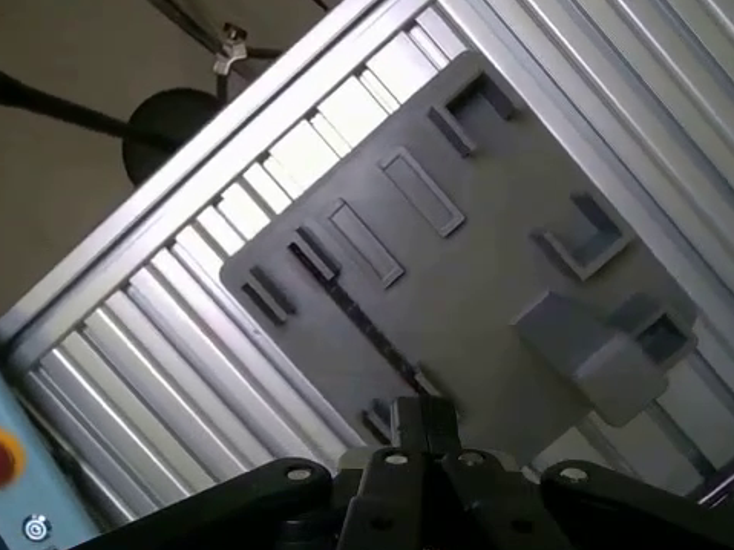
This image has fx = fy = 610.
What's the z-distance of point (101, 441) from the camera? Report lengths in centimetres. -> 39.3 centimetres
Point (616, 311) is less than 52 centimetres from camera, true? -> yes
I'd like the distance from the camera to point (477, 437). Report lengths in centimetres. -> 37.7 centimetres
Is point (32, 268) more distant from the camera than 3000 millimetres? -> no
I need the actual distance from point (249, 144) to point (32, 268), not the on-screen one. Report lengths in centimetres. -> 100.4 centimetres
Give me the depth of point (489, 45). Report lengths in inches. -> 14.0 inches
